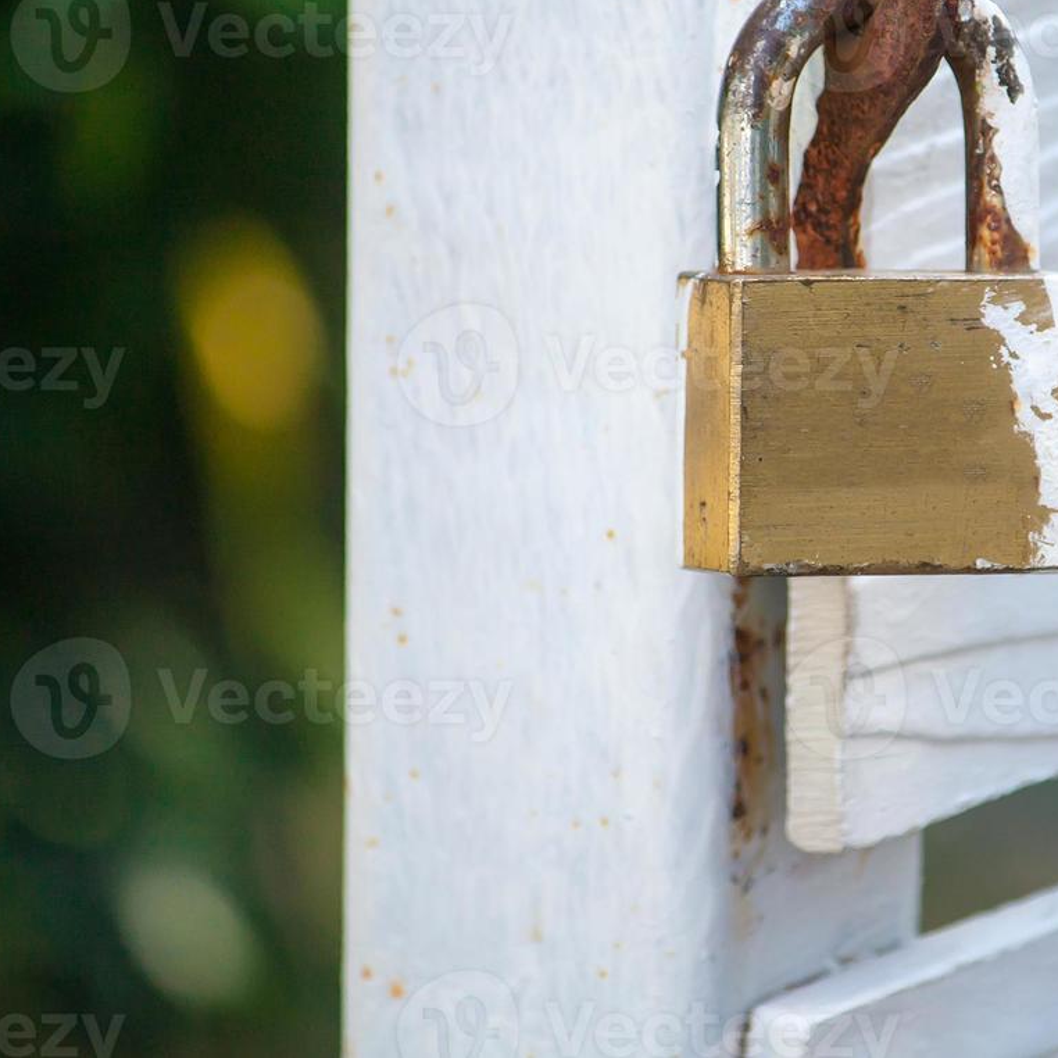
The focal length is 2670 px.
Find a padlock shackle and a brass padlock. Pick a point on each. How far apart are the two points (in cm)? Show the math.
Padlock shackle: pixel (776, 96), depth: about 29.1 cm
Brass padlock: pixel (879, 350), depth: about 28.0 cm
Difference in the image plane: about 3.0 cm
Depth difference = 29.1 - 28.0 = 1.1 cm
Total distance = sqrt(difference in the image plane^2 + depth difference^2) = sqrt(3.0^2 + 1.1^2) = 3.2 cm
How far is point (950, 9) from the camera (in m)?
0.293
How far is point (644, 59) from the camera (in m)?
0.327
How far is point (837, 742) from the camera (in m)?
0.341
